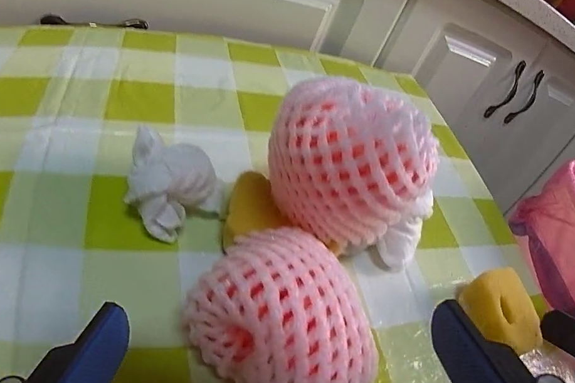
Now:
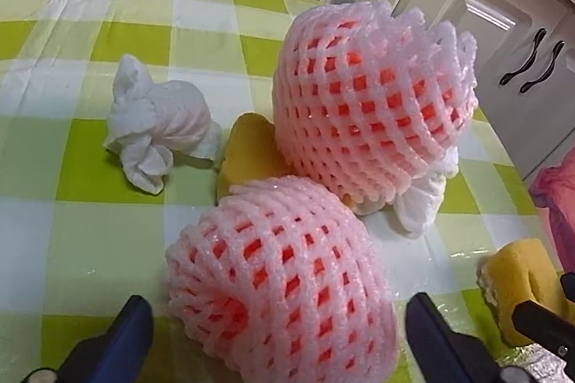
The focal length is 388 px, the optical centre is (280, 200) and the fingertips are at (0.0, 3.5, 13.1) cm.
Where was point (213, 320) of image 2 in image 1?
[226, 346]
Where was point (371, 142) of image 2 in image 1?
[348, 202]
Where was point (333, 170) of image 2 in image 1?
[320, 222]
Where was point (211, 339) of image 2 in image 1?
[224, 362]
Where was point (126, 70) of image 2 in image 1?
[144, 138]
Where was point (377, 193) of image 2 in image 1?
[359, 238]
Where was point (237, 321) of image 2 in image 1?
[245, 347]
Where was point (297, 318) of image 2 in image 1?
[292, 342]
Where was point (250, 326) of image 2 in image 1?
[256, 350]
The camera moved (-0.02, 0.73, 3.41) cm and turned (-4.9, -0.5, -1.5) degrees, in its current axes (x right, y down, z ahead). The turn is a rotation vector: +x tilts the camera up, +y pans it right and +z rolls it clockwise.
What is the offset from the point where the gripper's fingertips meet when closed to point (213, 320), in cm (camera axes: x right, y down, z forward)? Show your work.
Match in image 1: (226, 346)
Lens distortion: too large to triangulate
Estimated depth ≈ 12.4 cm
Right of the camera ≈ -2.2 cm
Down from the camera ≈ 4.0 cm
From the fingertips = (right, down, depth) - fingertips = (-2.2, 4.0, 12.4) - (0.0, 3.5, 13.1) = (-2.2, 0.5, -0.7) cm
If I closed now, would that point be between the fingertips? maybe
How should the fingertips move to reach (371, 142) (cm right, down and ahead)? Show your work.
Match in image 1: (348, 202)
Lens distortion: small
Without the rotation = (348, 202) rotated by (4.9, 0.5, 1.5) degrees = (352, 171)
Parallax in y = 171 - 142 = 29 px
Pixels from centre = 171 - 200 = -29 px
Depth = (focal length · move down - pixels from centre · move ahead) / parallax = (388 · 0.73 - (-29) · 3.41) / 29 = (283.24 - (-98.89)) / 29 = 382.13 / 29 = 13.2 cm
Right of the camera = (x - centre x) · depth / focal length = (371 - 280) · 13.2 / 388 = 3.1 cm
Down from the camera = (y - centre y) · depth / focal length = (142 - 200) · 13.2 / 388 = -2.0 cm
From the fingertips = (right, down, depth) - fingertips = (3.1, -2.0, 13.2) - (0.0, 3.5, 13.1) = (3.1, -5.5, 0.1) cm
If I closed now, would that point be between the fingertips? no
